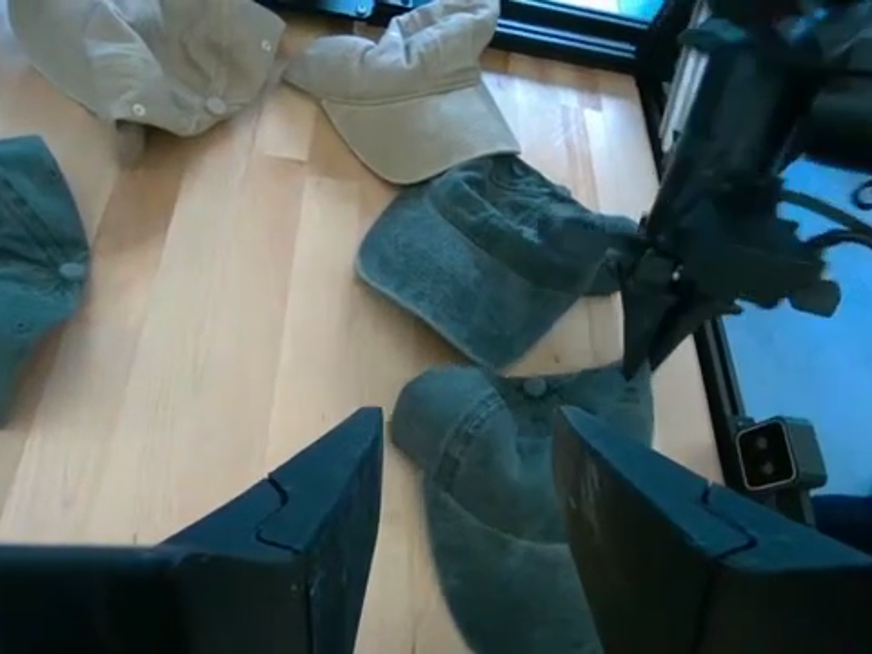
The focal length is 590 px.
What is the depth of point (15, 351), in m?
0.327
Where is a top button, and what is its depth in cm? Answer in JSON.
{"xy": [535, 384], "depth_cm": 41.5}
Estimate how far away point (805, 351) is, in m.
1.637
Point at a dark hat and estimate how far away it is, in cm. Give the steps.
Pixel: (462, 255)
Opposite edges: (412, 187), (570, 304)
Size in the image = sqrt((570 - 412)**2 + (304 - 187)**2) = 197 px
Real size ~ 15.8 cm
Depth = focal length * real size / size in the image = 590 * 15.8 / 197 = 47.3 cm
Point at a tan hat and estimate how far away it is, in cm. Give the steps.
Pixel: (162, 62)
Opposite edges: (37, 68), (271, 68)
Size in the image = 271 - 37 = 234 px
Real size ~ 18.9 cm
Depth = focal length * real size / size in the image = 590 * 18.9 / 234 = 47.7 cm
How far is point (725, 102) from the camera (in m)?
0.307
